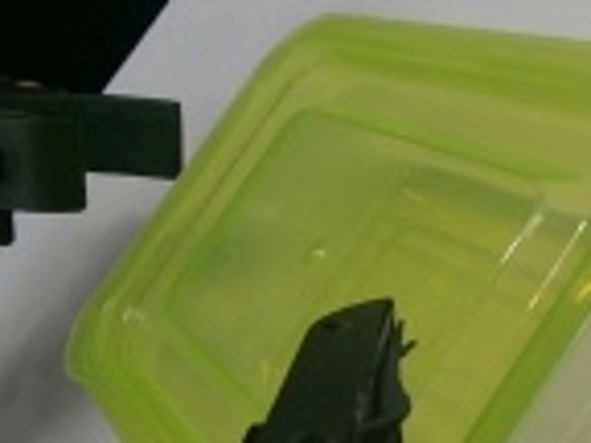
> How far into the scene is the spot at pixel (x=244, y=112), counting from the camera in cm? No need to be exact.
~24 centimetres.
> From the camera's point of view, is the spot at pixel (x=584, y=321) more than 9 centimetres away? (yes/no)
Yes.
> What's the camera depth reading for the spot at pixel (x=215, y=305) in cm? No need to be exact.
~21 centimetres.
> What's the depth of the spot at pixel (x=281, y=133) in this frame in cm? No need to be exact.
~23 centimetres.
> How far is it from the spot at pixel (x=584, y=321) over to the spot at pixel (x=281, y=133) in cm? No need to be exact.
~12 centimetres.
> From the camera's point of view, which is nearer: the spot at pixel (x=125, y=223) or the spot at pixel (x=535, y=51)?
The spot at pixel (x=535, y=51).
> How far is the spot at pixel (x=535, y=51) located from the spot at pixel (x=125, y=223) in cm? No need to be exact.
~26 centimetres.
